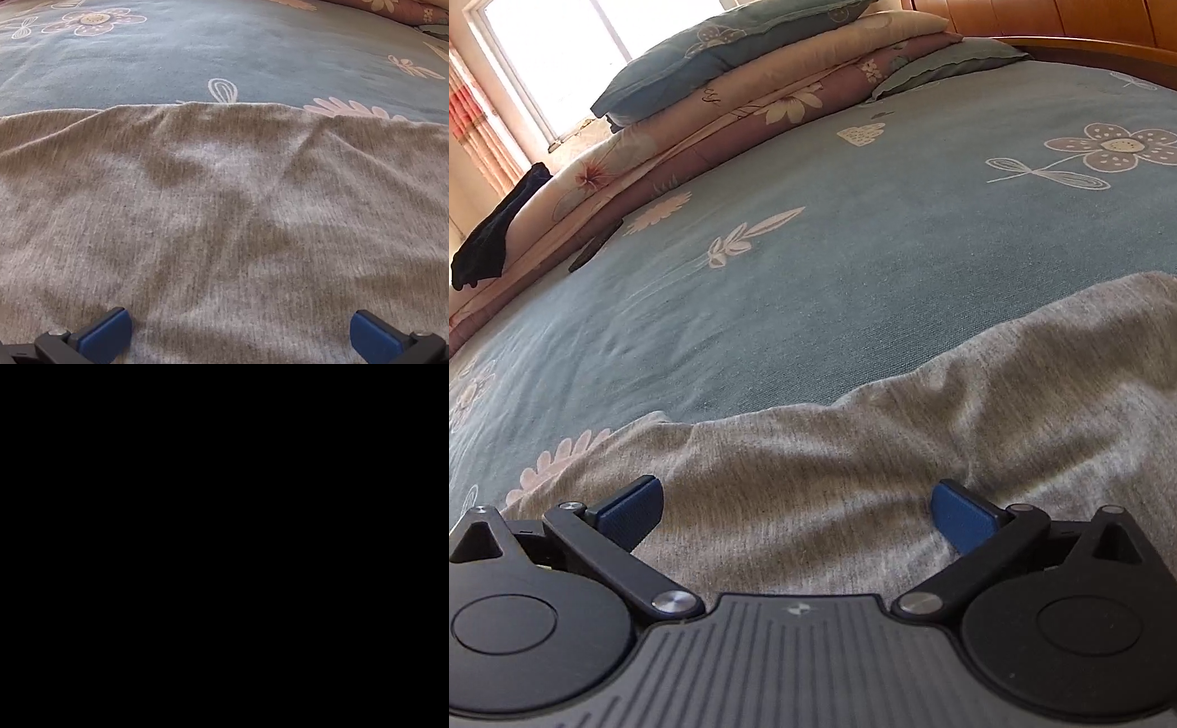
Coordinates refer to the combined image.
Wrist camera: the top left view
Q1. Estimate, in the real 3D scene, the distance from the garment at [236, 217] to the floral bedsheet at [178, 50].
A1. about 27.1 centimetres

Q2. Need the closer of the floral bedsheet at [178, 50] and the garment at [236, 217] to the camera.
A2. the garment

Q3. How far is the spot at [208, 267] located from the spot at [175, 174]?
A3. about 6.8 centimetres

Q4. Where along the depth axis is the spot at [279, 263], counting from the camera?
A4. about 16.5 centimetres

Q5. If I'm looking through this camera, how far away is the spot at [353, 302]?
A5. about 15.2 centimetres

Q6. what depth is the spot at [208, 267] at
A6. about 16.2 centimetres

